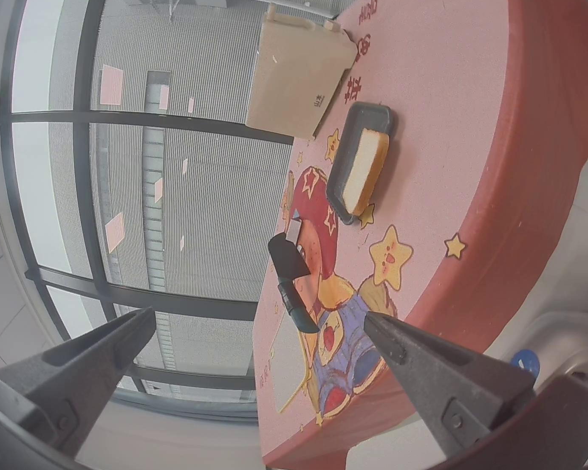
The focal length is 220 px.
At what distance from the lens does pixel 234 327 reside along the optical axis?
6.785 ft

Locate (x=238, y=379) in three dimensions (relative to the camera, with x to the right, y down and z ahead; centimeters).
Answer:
(-64.9, 188.0, 254.9)

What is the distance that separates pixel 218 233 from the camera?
156.2 cm

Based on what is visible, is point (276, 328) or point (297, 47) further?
point (276, 328)

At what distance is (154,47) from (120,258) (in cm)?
160.9

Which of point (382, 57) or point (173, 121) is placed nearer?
point (382, 57)

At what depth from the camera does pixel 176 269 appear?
5.412ft

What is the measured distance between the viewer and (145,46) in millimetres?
818

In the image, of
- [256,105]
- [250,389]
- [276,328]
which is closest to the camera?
[256,105]

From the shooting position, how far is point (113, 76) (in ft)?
2.771

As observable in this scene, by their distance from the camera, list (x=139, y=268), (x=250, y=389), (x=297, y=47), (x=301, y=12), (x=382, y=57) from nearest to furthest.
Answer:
(x=382, y=57)
(x=297, y=47)
(x=301, y=12)
(x=139, y=268)
(x=250, y=389)

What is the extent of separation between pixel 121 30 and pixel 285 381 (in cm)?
186.2

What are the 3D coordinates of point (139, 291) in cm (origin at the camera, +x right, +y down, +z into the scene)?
(-135.2, 54.4, 167.2)

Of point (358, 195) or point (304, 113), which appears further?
point (304, 113)

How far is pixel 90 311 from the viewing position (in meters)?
1.655

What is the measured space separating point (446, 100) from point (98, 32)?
1.778m

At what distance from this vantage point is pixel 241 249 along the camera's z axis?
1670 millimetres

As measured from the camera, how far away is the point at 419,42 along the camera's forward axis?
0.550ft

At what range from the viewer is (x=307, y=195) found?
48.6 cm

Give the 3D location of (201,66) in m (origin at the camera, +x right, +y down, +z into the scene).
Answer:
(-0.515, -0.970, 0.976)

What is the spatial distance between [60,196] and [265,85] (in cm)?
187.9

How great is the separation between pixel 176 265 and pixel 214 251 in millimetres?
355

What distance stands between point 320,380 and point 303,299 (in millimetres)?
163
